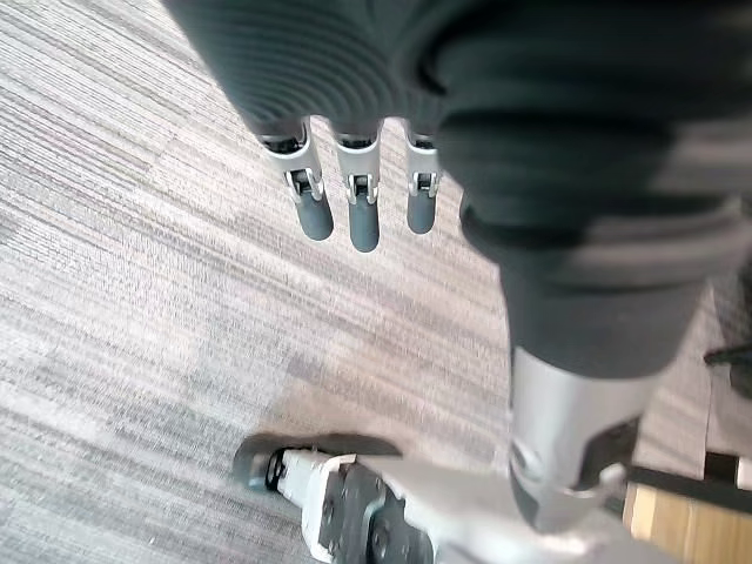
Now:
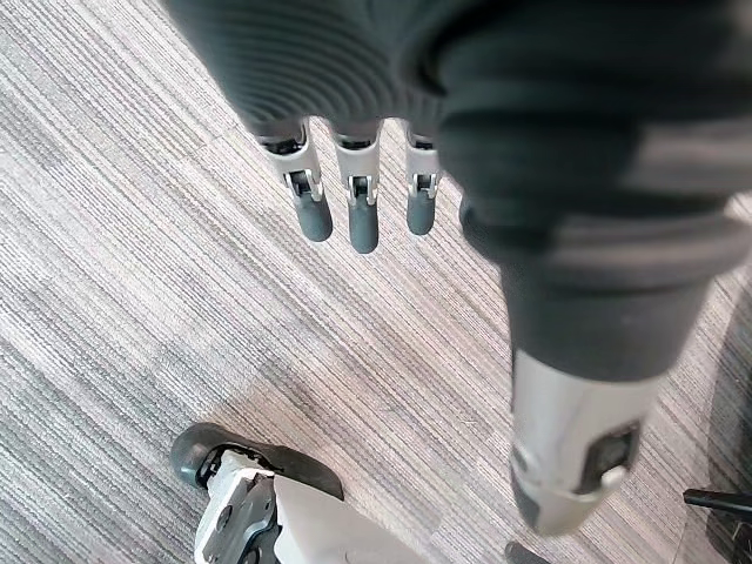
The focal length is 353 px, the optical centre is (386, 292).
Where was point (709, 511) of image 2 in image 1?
[729, 366]
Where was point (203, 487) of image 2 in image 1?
[274, 491]
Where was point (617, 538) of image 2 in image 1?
[653, 415]
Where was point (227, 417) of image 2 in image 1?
[273, 423]
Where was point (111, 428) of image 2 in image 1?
[168, 468]
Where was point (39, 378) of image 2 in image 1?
[83, 446]
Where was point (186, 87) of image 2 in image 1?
[108, 111]
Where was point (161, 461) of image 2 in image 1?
[226, 482]
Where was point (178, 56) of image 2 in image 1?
[89, 81]
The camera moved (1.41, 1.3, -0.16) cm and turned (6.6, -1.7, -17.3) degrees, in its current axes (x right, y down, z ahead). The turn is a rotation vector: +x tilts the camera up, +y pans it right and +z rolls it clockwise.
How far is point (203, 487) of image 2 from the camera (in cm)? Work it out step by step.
Match in image 1: (274, 491)
Lens distortion: small
Corrected for the turn = (274, 491) rotated by (-6.6, 1.7, 17.3) degrees = (215, 500)
Shift in y = 500 − 487 = 13 px
Pixels from centre = 500 − 292 = 208 px
Depth = (focal length × move down − pixels from centre × move ahead) / shift = (353 × 1.3 − 208 × (-0.16)) / 13 = (458.9 − (-33.28)) / 13 = 492.18 / 13 = 37.9 cm
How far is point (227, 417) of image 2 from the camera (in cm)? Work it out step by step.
Match in image 1: (273, 423)
Lens distortion: small
Corrected for the turn = (273, 423) rotated by (-6.6, 1.7, 17.3) degrees = (238, 429)
Shift in y = 429 − 417 = 12 px
Pixels from centre = 429 − 292 = 137 px
Depth = (focal length × move down − pixels from centre × move ahead) / shift = (353 × 1.3 − 137 × (-0.16)) / 12 = (458.9 − (-21.92)) / 12 = 480.82 / 12 = 40.1 cm
